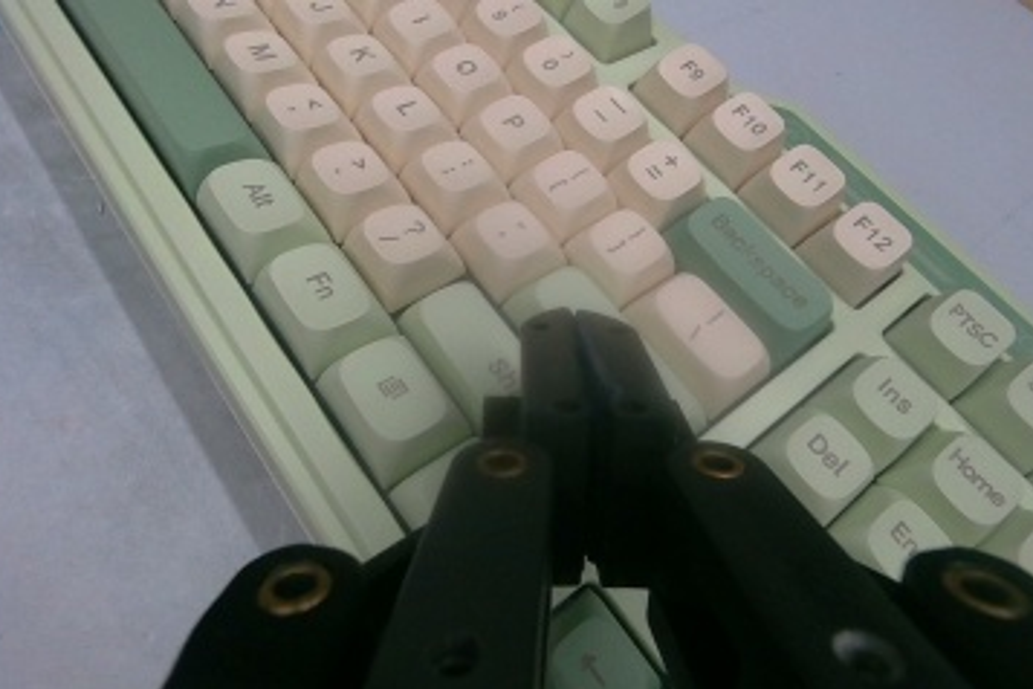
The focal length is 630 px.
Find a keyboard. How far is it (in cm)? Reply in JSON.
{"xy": [397, 172], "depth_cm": 13.2}
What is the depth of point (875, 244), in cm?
13.2
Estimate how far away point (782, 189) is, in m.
0.137
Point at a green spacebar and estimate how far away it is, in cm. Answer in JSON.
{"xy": [183, 111], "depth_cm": 12.5}
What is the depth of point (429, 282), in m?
0.116
